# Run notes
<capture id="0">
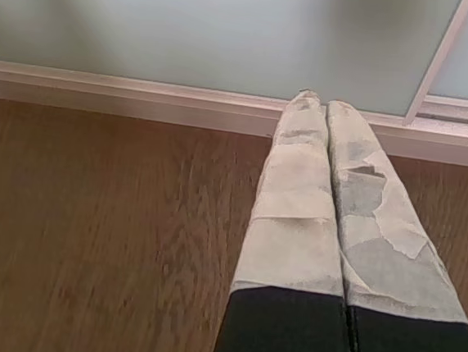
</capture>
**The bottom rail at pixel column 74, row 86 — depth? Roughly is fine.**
Approximately 76 cm.

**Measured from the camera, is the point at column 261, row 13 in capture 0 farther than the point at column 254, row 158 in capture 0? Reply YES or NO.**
NO.

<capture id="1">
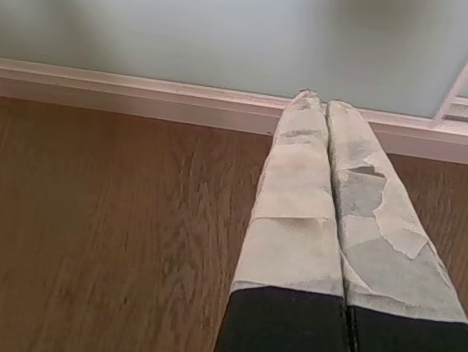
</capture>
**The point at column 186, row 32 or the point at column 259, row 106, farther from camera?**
The point at column 259, row 106.

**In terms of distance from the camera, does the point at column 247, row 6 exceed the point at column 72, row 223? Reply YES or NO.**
NO.

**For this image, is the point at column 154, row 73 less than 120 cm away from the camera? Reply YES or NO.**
YES.

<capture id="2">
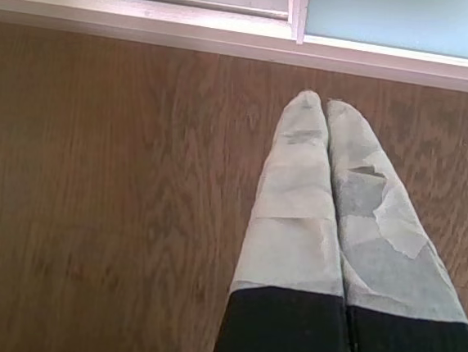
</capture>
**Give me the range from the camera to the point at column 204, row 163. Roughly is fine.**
Approximately 60 cm.

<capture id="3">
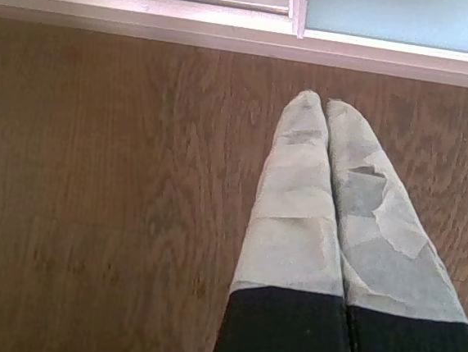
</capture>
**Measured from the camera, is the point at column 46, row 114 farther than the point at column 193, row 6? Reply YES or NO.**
YES.

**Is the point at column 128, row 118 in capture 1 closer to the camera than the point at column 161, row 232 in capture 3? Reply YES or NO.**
NO.

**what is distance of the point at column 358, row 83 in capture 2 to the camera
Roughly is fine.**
Approximately 59 cm.

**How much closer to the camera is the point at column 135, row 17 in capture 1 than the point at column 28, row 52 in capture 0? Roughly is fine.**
12 cm.

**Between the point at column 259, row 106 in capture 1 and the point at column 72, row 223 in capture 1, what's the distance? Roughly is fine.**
Approximately 30 cm.

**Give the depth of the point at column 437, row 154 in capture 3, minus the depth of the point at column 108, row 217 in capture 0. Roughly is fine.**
-16 cm.

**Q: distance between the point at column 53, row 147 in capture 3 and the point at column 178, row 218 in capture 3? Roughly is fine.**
Approximately 17 cm.

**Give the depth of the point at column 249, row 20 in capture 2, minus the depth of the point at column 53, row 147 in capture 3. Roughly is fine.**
-9 cm.

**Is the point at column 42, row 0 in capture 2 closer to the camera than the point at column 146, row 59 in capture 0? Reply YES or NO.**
YES.

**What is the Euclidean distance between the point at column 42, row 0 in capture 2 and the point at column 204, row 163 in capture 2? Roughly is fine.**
Approximately 24 cm.

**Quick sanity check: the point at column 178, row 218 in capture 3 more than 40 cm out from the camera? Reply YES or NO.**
YES.

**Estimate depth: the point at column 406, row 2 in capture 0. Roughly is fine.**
Approximately 49 cm.

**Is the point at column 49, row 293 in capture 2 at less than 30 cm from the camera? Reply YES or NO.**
NO.

